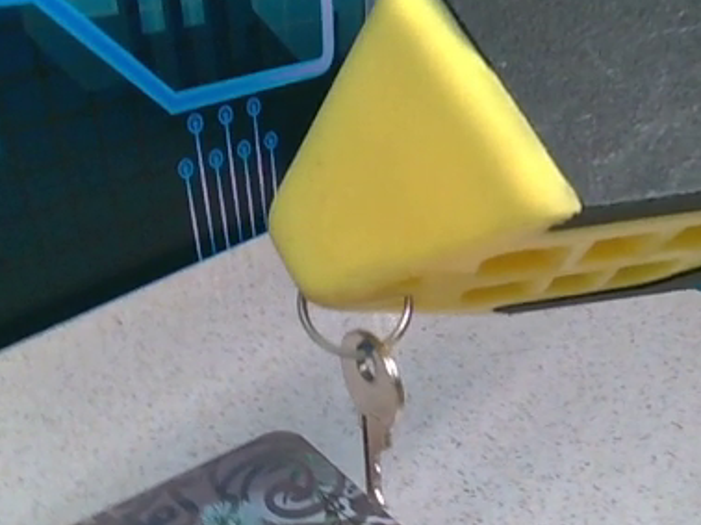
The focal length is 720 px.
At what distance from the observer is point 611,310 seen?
0.62m

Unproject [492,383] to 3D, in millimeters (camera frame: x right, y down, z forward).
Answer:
(105, 89, 527)

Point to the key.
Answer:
[371, 397]

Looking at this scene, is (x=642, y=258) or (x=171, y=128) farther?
(x=171, y=128)

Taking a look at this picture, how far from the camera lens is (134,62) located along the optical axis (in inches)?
25.19

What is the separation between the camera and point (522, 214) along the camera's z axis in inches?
2.96

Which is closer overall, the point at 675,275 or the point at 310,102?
the point at 675,275

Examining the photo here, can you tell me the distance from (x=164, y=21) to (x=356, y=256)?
62.1 centimetres

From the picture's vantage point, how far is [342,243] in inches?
3.57

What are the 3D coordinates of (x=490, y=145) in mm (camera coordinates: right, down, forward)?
(15, -12, 76)

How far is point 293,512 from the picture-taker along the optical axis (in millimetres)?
304

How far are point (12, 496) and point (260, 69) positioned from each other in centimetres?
47.1

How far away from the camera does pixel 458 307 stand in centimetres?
10.4

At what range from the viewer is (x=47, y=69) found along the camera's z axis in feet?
1.92

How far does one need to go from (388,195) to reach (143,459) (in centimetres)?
42.5

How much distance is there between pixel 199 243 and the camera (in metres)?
0.74

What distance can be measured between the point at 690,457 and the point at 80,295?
1.692ft

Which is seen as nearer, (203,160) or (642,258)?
(642,258)
